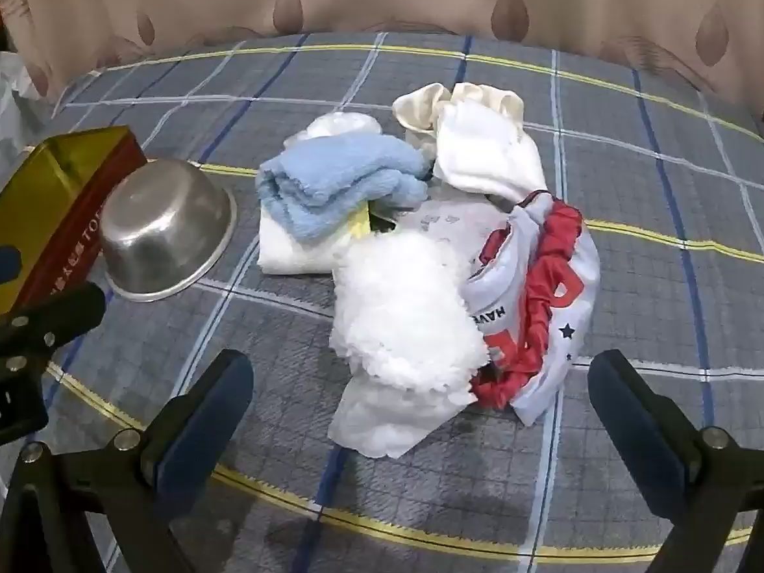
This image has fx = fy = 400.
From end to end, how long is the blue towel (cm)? ~11 cm
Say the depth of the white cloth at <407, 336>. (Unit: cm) ~15 cm
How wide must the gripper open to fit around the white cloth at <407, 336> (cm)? ~6 cm
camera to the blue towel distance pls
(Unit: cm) ~21 cm
